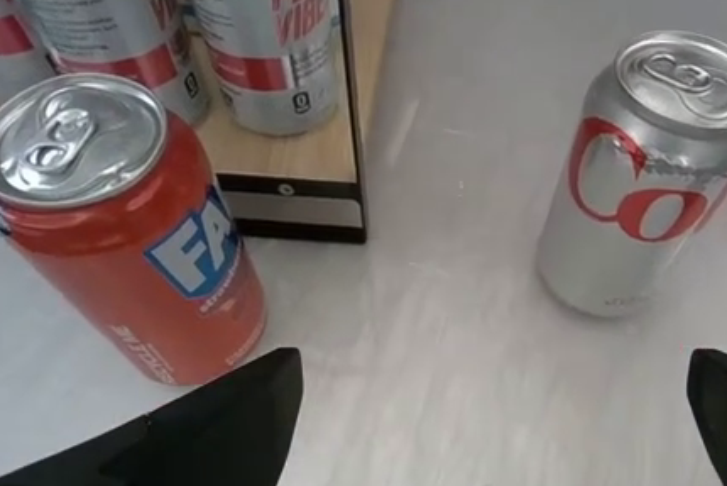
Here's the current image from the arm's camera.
Of the red Fanta can @ <117, 219> and the silver can @ <650, 178>, the one nearer the lens is the red Fanta can.
